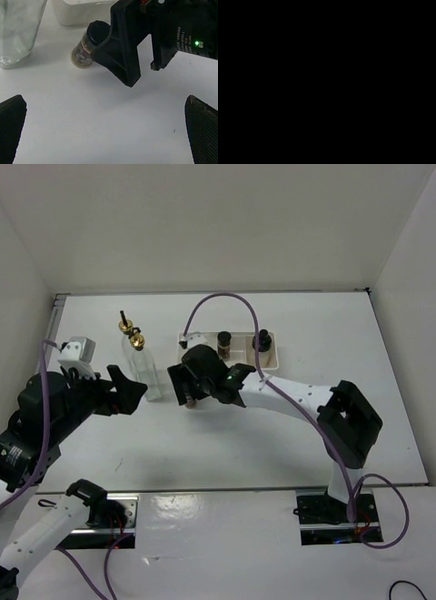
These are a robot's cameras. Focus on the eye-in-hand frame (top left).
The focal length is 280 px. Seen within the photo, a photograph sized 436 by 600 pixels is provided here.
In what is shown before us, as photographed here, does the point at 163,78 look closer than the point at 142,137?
No

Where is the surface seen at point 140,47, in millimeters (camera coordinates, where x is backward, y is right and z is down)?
(-524, 61, -67)

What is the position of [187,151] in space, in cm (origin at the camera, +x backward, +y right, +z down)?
(-50.1, 14.3, 12.6)

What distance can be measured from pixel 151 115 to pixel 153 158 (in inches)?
2.87

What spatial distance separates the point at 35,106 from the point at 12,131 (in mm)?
303

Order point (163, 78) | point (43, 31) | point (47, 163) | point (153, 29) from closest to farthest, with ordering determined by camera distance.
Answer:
point (153, 29)
point (47, 163)
point (43, 31)
point (163, 78)

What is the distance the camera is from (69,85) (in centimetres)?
45.5

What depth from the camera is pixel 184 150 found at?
500mm

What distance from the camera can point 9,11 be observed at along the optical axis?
273 millimetres

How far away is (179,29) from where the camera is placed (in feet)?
0.899

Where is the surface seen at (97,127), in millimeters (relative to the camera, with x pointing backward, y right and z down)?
(-454, -19, 73)

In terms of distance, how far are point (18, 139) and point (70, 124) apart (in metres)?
0.301

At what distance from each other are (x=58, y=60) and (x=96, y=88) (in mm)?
78

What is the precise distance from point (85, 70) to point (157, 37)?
210 millimetres

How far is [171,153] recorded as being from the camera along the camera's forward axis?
489 mm

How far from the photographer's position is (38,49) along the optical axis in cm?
45.1

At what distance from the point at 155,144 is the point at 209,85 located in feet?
0.588

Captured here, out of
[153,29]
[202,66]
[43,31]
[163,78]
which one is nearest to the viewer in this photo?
[153,29]

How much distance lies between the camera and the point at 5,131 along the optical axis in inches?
4.84

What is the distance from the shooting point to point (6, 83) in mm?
420

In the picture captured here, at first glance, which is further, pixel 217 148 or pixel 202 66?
pixel 202 66

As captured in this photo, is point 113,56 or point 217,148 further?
point 113,56

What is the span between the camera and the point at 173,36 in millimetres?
281
